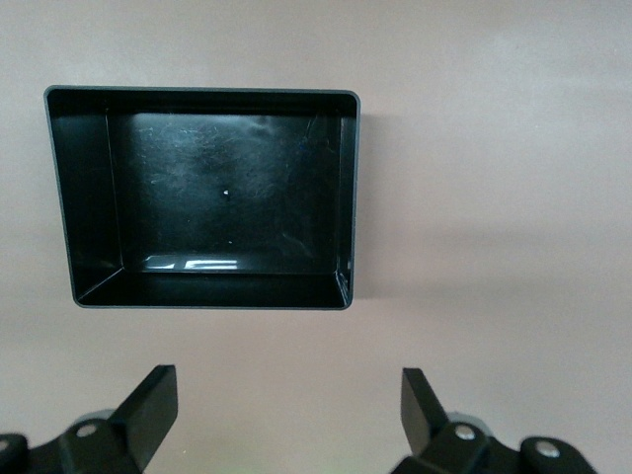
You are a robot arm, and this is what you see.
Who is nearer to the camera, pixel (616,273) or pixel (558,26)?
Looks like pixel (558,26).
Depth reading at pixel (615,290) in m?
It's 0.553 m away.
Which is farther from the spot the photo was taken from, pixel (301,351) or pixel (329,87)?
Looks like pixel (301,351).
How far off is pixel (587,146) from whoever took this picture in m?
Pixel (587,146) sits about 0.508 m away.
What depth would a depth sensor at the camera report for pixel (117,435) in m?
Depth: 0.110 m.
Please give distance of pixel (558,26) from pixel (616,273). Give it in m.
I get 0.350 m.
